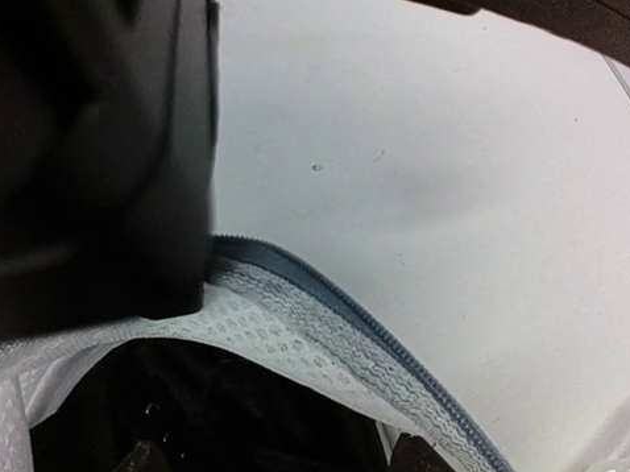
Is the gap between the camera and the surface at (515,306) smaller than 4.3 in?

no

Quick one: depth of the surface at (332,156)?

9.3 in

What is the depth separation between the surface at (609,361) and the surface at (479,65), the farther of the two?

2.6 in

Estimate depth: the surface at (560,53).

14.0 in

